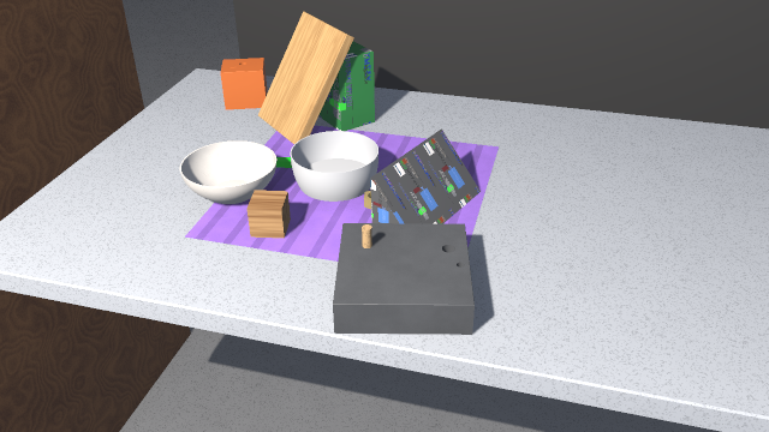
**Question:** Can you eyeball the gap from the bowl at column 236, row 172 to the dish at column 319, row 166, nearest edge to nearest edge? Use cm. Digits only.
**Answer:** 1.8

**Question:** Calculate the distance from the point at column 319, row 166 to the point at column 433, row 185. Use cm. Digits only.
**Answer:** 18.2

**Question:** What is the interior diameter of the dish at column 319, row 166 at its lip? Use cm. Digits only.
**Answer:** 11.3

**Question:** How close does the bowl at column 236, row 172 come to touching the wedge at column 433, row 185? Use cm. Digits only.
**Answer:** 14.4

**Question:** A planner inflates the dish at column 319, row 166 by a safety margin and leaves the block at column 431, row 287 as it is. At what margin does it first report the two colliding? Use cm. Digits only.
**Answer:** 10.0

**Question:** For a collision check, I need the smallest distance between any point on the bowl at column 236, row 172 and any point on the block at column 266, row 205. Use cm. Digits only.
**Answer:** 1.4

